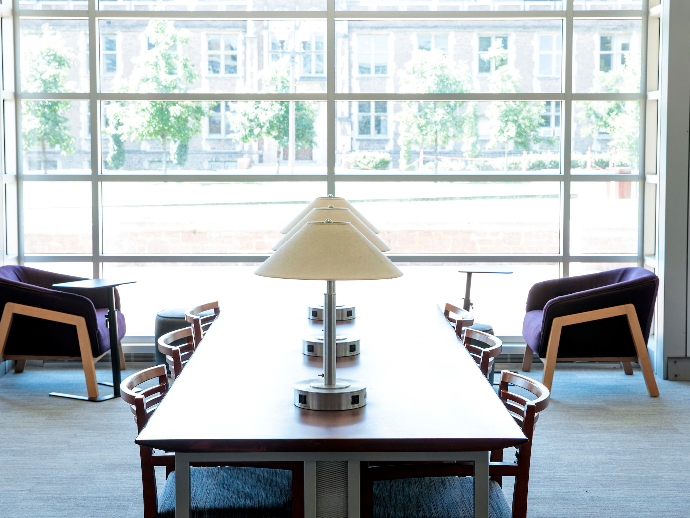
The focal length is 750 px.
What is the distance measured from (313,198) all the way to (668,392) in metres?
3.19

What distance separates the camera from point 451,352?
3278 millimetres

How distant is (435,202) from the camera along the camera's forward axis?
643cm

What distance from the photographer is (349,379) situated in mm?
2716

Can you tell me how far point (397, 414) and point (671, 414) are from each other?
3413mm

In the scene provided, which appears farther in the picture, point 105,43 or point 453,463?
point 105,43

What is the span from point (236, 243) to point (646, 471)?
371 centimetres

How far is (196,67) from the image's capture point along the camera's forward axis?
20.6ft

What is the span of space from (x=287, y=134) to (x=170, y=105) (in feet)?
3.32

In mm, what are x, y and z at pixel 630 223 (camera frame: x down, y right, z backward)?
(-306, 2449, -6438)

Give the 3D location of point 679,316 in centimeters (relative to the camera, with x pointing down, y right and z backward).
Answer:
(45, 265, -595)

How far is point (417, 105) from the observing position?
6371mm

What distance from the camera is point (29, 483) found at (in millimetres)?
3818

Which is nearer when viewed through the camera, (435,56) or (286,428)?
(286,428)

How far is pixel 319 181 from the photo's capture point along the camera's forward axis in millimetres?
6384

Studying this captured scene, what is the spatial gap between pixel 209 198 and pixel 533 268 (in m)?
2.87

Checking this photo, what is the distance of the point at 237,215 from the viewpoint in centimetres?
640

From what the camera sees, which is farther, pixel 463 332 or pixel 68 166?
pixel 68 166

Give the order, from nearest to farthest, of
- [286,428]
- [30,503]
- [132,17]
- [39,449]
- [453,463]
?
[286,428]
[453,463]
[30,503]
[39,449]
[132,17]

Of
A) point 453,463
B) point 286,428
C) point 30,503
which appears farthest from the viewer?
point 30,503

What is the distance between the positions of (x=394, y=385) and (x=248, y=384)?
0.53 metres

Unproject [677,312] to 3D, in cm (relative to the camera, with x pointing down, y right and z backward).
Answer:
(42, 263, -595)

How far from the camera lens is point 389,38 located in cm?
633
